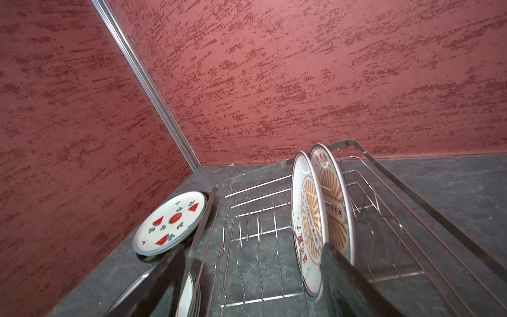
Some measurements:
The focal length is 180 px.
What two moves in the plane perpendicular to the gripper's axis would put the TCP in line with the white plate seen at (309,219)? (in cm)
right by 8.9, down by 11.3
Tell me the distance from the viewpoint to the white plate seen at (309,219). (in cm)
26.4
